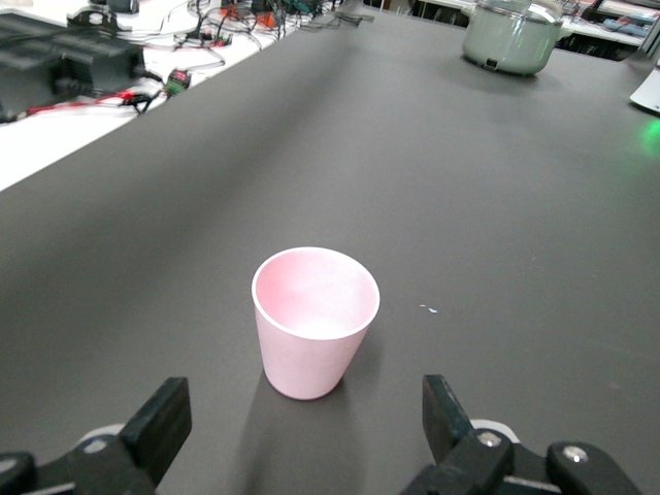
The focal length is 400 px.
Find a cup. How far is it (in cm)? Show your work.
Pixel: (315, 296)
Edge pixels: (269, 381), (337, 252)
Span in pixels = sqrt((337 - 269)^2 + (381 - 252)^2) = 146 px
Real span ≈ 9.7 cm
Distance = focal length * real span / span in pixels = 400 * 9.7 / 146 = 26.6 cm
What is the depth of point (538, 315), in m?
0.371
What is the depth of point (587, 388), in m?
0.315
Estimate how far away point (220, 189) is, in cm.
45.3
